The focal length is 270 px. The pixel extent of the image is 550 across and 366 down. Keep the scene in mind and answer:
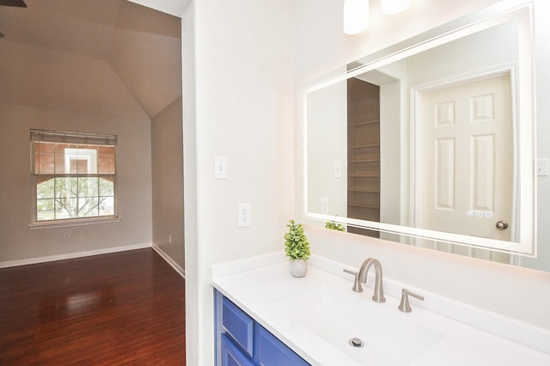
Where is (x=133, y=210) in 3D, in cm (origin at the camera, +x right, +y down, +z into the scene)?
(-260, 50, 494)

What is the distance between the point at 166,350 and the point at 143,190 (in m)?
3.54

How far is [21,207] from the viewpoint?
158 inches

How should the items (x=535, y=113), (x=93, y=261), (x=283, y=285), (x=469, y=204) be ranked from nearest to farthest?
(x=535, y=113) → (x=469, y=204) → (x=283, y=285) → (x=93, y=261)

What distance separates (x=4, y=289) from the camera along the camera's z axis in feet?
10.6

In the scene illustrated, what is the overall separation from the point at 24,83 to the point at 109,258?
9.26 feet

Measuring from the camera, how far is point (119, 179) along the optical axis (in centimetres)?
481

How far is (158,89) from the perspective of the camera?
388cm

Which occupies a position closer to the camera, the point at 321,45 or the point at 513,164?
the point at 513,164

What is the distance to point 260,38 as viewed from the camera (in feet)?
4.97

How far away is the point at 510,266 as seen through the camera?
81 cm

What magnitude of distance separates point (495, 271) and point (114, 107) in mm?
5327

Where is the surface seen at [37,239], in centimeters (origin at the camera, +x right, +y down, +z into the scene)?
(-367, 87, 415)

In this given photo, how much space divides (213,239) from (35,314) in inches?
103

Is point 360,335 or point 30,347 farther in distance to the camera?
point 30,347

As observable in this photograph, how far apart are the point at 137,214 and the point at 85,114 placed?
1.89 m

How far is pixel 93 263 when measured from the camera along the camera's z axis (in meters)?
4.18

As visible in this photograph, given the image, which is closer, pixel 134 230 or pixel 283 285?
pixel 283 285

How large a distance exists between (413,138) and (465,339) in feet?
2.29

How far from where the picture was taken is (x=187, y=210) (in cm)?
141

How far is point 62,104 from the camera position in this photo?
4211 millimetres

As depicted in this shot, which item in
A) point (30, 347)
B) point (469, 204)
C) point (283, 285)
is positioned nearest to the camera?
point (469, 204)

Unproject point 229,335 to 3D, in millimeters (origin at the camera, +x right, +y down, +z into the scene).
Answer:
(-202, 683, 1203)
